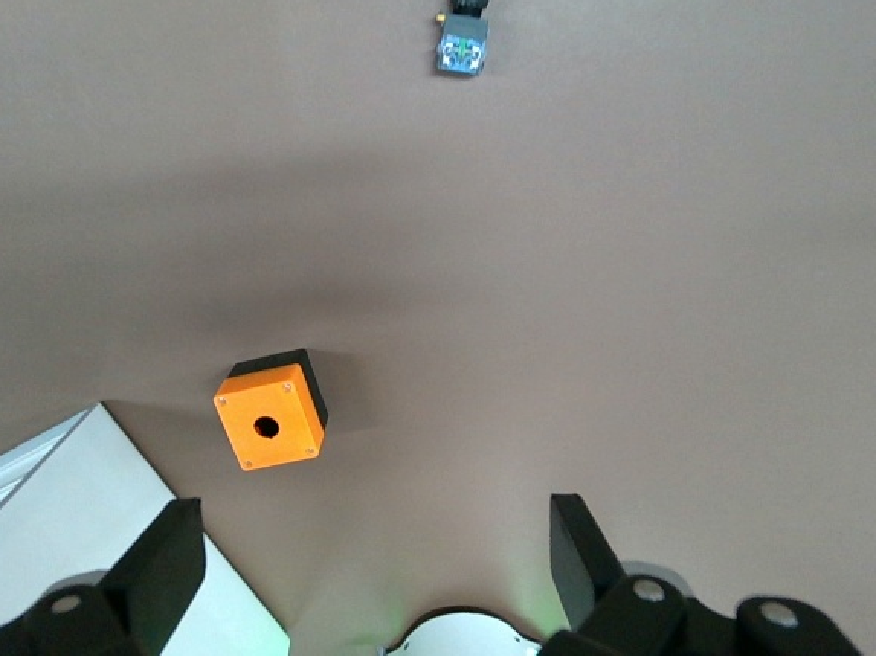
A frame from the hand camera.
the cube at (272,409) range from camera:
49.7 centimeters
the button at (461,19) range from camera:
42.5 centimeters
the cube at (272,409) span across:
8.8 centimeters
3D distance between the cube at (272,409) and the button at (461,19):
34.2 centimeters
